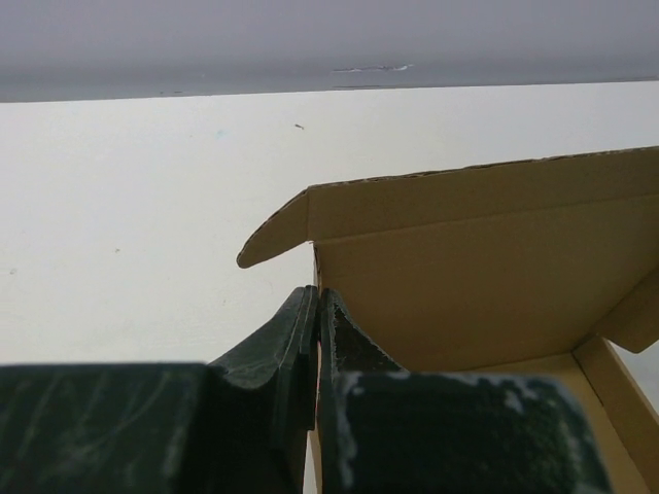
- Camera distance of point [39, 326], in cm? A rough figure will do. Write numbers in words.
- Twenty-eight centimetres.
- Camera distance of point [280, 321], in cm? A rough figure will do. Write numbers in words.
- Eleven centimetres.
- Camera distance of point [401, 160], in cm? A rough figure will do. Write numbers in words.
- Forty-two centimetres.
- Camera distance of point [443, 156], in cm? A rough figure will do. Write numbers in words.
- Forty-three centimetres.
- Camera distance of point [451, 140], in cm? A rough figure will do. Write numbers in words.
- Forty-four centimetres.
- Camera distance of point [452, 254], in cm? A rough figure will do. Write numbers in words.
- Eighteen centimetres.
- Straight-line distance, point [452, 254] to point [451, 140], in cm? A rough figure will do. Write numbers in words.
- Thirty-one centimetres.
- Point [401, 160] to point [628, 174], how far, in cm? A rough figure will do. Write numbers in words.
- Twenty-eight centimetres.
